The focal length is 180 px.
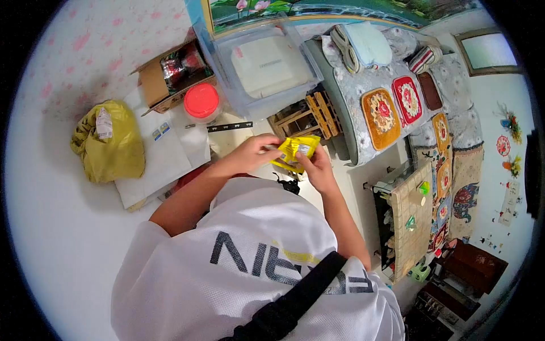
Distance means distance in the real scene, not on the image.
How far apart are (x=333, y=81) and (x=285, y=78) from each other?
16.59 inches

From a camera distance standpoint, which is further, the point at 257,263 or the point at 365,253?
the point at 365,253

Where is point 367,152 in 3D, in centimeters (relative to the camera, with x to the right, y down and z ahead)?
(61.4, -13.8, 101.0)

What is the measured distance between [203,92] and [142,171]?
1.498 feet

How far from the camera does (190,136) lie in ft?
2.162

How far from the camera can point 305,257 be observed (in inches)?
8.45

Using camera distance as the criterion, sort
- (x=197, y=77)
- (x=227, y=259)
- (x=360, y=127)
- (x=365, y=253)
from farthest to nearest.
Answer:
(x=360, y=127) > (x=197, y=77) > (x=365, y=253) > (x=227, y=259)

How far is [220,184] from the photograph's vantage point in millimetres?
378

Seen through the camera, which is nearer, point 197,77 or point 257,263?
point 257,263

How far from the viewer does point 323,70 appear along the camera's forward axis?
901 mm

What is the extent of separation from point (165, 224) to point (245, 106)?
0.422 metres

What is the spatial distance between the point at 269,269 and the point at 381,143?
3.642 feet

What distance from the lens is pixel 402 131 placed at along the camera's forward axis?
3.485ft

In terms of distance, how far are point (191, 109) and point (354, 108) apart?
879mm

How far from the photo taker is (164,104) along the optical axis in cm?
55.1

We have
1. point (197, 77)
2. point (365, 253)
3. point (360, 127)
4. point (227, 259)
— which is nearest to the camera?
point (227, 259)

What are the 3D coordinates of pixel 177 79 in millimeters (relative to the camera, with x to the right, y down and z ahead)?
(-376, -373, 544)

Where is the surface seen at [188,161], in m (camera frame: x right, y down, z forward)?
(-0.350, -0.053, 0.671)

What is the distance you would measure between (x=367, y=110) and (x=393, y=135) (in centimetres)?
31.8

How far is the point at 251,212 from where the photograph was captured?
0.872 feet

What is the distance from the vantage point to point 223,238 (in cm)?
19.4

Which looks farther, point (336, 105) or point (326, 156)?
point (336, 105)

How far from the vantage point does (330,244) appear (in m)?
0.261
